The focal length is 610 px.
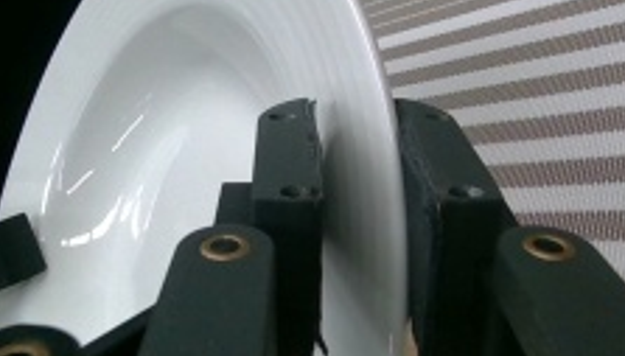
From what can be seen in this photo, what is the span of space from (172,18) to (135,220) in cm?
7.2

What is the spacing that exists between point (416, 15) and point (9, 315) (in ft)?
0.87

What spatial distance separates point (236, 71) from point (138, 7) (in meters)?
0.05

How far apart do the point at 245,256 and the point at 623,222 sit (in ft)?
0.58

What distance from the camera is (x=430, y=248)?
7.6 centimetres

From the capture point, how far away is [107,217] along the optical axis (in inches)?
8.56

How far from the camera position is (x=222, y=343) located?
0.187 ft

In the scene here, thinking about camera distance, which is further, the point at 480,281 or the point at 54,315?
the point at 54,315

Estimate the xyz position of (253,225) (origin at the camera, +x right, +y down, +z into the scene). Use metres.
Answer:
(-0.007, 0.006, 0.077)

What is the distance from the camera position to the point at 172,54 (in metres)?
0.19

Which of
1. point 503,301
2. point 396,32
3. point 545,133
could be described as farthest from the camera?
point 396,32

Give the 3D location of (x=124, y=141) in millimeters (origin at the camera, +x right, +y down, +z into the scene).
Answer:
(-67, -13, 215)

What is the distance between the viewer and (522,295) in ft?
0.21

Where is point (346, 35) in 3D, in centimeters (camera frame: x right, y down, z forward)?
(0.5, -2.2, 9.4)

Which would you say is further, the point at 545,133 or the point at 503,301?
the point at 545,133

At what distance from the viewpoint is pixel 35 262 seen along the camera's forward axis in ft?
0.73

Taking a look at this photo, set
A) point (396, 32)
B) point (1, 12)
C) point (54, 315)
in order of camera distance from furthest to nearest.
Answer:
point (1, 12) > point (396, 32) > point (54, 315)

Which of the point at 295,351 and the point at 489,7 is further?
the point at 489,7

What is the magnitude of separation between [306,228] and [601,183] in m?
0.18

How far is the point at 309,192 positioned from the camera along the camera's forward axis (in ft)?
0.25

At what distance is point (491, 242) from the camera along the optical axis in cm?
7.5

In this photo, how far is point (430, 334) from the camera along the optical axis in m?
0.08

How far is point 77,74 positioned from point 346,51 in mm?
160
